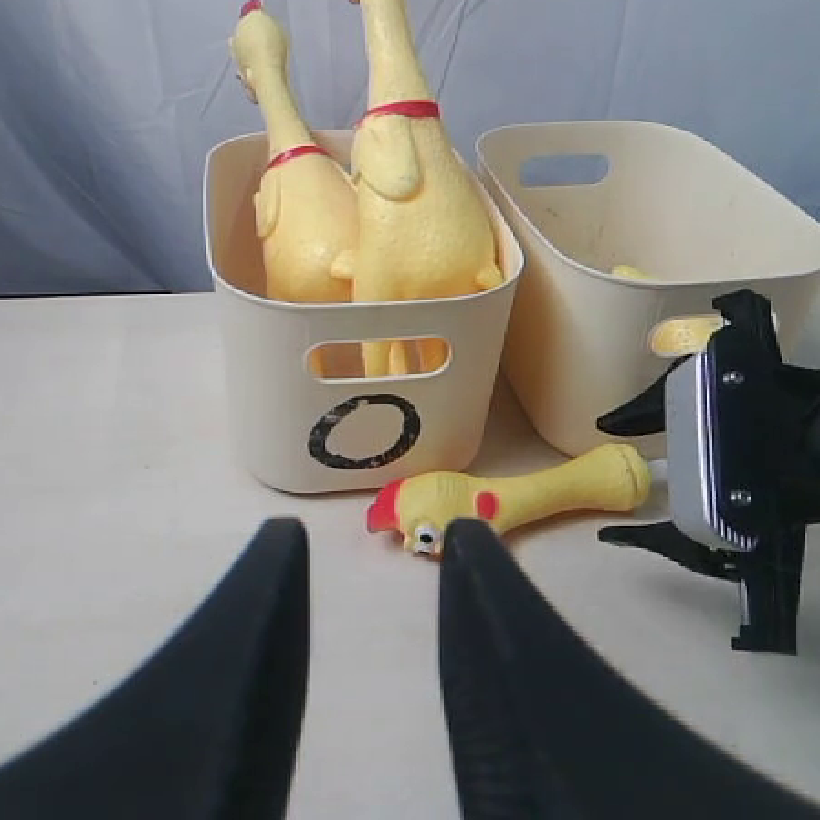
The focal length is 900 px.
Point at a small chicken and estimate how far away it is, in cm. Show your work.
Position in the image: (609, 481)
Edges: (369, 529), (647, 464)
Apparent span = sqrt((647 - 369)^2 + (529 - 464)^2) = 285 px
Real span: about 16.8 cm
Distance from the camera = focal length * real span / apparent span = 900 * 16.8 / 285 = 53.1 cm
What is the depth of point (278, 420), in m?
0.51
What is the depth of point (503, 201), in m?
0.58
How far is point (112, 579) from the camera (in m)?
0.49
